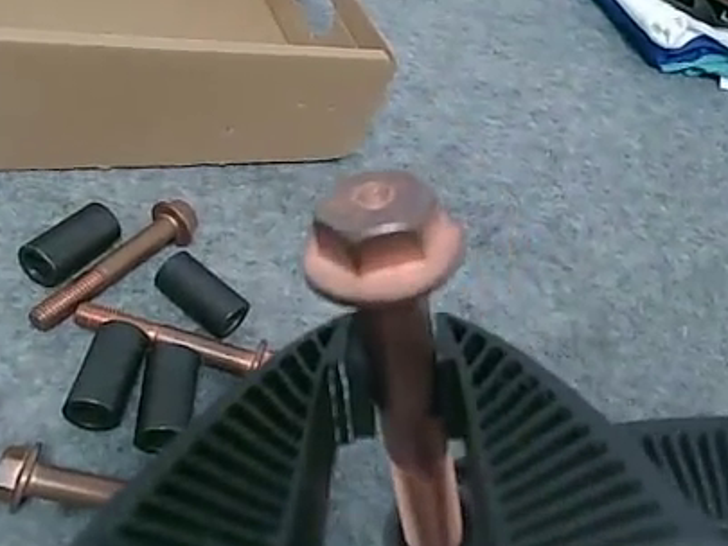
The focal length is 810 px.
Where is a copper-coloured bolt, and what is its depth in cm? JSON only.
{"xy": [173, 216], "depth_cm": 33.2}
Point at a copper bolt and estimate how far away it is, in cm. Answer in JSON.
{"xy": [90, 318], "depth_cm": 29.3}
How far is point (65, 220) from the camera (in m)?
0.310
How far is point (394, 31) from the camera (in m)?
0.534
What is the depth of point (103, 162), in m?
0.346
